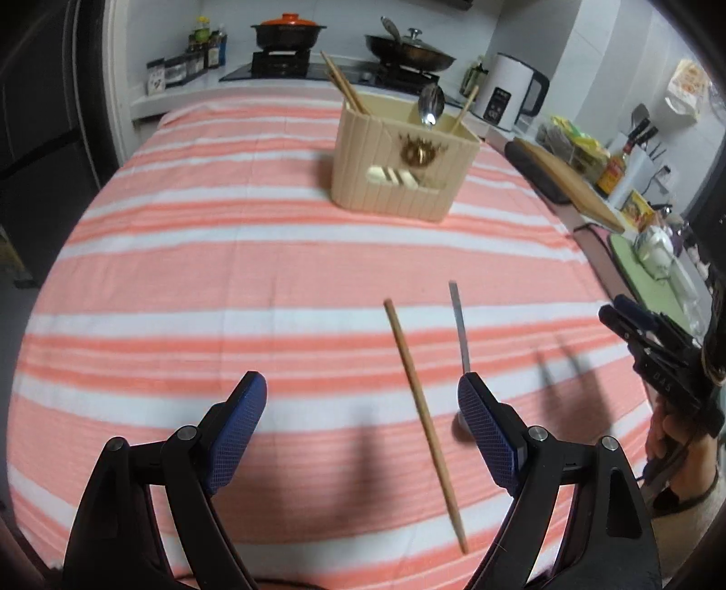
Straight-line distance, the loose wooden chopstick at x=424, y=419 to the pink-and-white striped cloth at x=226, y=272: 22.2 cm.
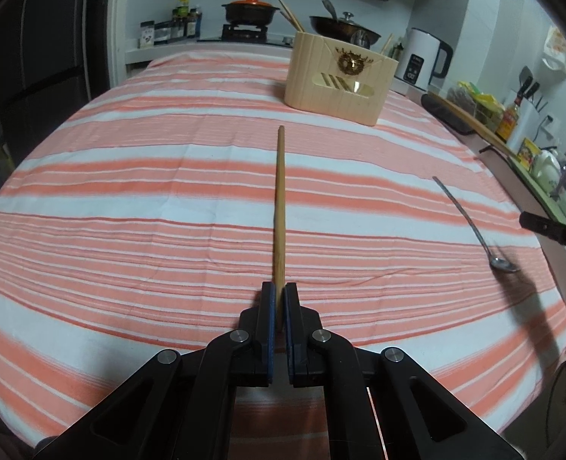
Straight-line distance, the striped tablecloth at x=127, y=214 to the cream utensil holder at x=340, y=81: 32.6 cm.
